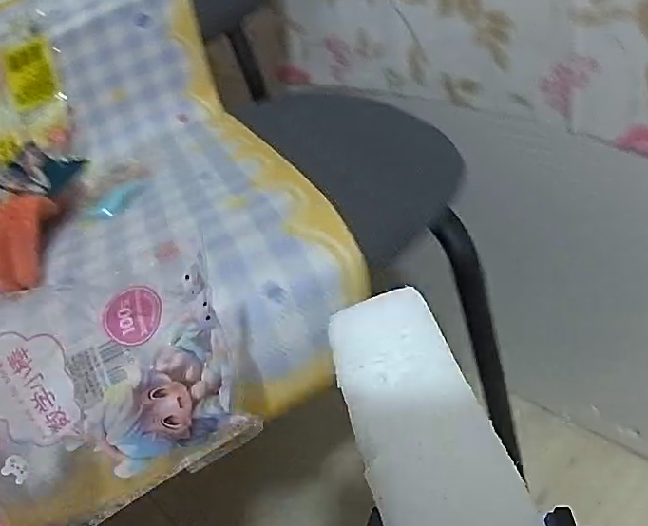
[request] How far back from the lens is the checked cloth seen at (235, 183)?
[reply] 40.4 centimeters
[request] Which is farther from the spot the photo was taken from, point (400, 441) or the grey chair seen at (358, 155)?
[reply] The grey chair seen at (358, 155)
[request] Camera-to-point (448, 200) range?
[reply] 35.3 centimeters
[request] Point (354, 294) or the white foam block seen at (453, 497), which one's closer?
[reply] The white foam block seen at (453, 497)
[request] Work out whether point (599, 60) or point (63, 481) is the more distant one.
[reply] Point (599, 60)
